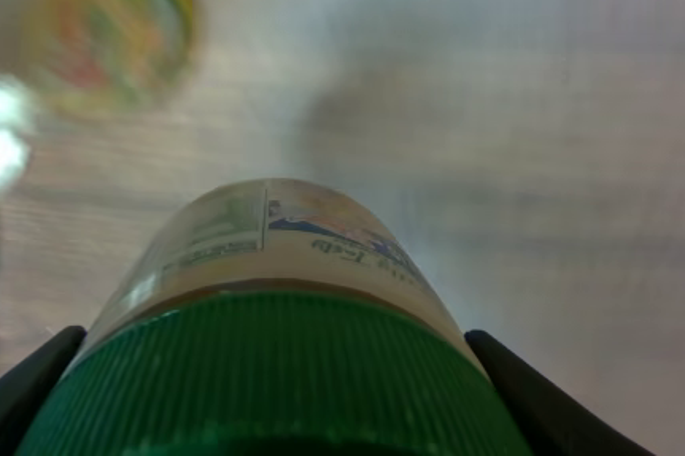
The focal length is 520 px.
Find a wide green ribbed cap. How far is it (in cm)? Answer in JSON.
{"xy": [259, 370], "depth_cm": 5.9}
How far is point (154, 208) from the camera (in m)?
0.267
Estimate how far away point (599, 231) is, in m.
0.230
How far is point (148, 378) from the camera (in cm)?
6.0
